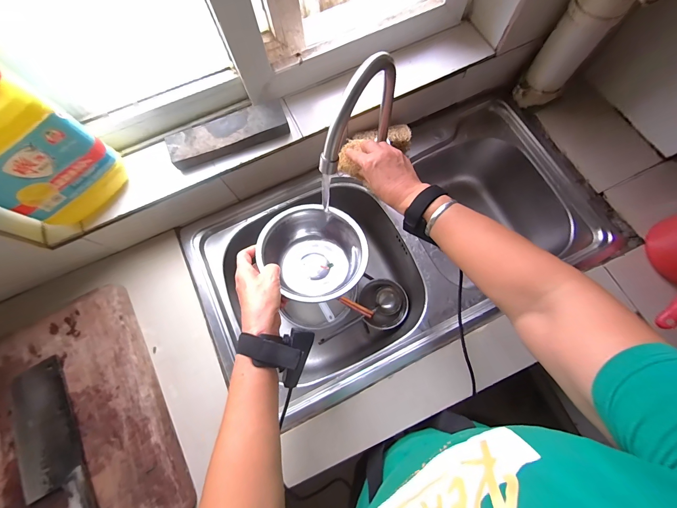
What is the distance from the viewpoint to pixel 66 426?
17.88 inches

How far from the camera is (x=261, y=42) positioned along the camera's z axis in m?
0.429

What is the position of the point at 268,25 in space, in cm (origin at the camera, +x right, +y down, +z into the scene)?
(-12.0, -39.0, 49.0)

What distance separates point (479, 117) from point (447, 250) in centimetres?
42.2

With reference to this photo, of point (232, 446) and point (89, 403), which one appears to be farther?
point (89, 403)

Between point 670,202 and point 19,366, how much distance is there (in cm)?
120.8

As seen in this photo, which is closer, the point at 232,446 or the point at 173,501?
the point at 232,446

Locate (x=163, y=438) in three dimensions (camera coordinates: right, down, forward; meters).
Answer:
(-0.269, 0.284, 0.441)

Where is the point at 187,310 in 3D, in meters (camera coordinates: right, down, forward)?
(-0.277, 0.104, 0.524)

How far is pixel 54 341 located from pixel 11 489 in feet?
0.693

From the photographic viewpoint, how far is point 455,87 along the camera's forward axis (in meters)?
0.608

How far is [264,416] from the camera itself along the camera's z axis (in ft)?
1.000

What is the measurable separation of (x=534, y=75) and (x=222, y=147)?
609 mm

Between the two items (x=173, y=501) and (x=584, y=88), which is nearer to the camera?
(x=173, y=501)

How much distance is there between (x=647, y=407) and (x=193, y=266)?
24.06 inches

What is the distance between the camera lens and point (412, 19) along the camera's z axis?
50.3 cm

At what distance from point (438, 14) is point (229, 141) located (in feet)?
1.442

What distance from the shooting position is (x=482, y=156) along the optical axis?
2.167ft

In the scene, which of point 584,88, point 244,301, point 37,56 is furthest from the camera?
point 584,88

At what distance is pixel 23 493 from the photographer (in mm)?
414

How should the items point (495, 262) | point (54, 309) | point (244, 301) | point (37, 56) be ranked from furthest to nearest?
point (54, 309) > point (37, 56) > point (244, 301) > point (495, 262)

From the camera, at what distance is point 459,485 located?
0.236 metres

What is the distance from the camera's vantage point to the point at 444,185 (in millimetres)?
768
